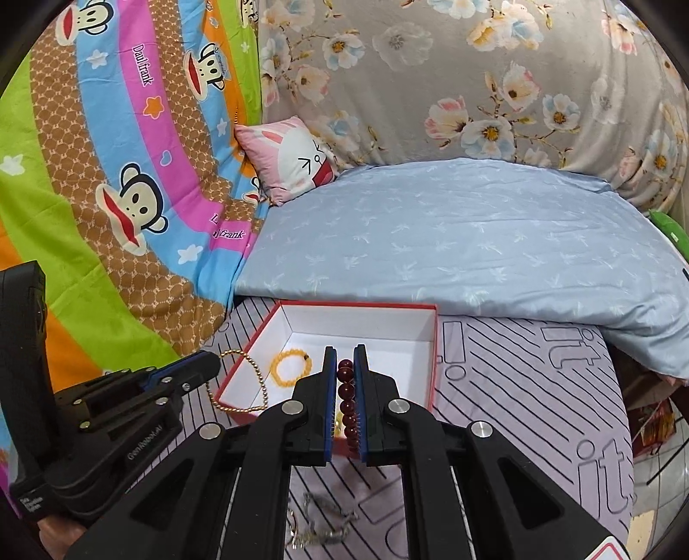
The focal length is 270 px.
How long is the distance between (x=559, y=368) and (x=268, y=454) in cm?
36.2

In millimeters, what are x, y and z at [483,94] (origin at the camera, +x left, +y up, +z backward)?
(-494, 701, -670)

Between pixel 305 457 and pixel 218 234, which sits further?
pixel 218 234

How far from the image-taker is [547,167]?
0.759m

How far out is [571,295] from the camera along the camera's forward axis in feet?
1.008

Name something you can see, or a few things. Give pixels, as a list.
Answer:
- box (433, 362)
- orange bracelet (291, 366)

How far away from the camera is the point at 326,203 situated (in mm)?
800

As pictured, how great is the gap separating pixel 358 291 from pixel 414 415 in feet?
1.157

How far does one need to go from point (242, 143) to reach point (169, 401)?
0.961 meters

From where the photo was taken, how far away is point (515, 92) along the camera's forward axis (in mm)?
607

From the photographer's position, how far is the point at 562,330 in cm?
29.9

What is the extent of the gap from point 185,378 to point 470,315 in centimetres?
36.2

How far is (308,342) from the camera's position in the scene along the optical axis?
0.396 metres

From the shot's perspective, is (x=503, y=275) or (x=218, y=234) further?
(x=218, y=234)

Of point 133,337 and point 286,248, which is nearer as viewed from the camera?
point 133,337

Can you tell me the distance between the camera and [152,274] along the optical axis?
430 millimetres

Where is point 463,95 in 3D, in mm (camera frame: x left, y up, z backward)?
(-426, 701, -706)

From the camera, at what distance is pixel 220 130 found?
0.666 m
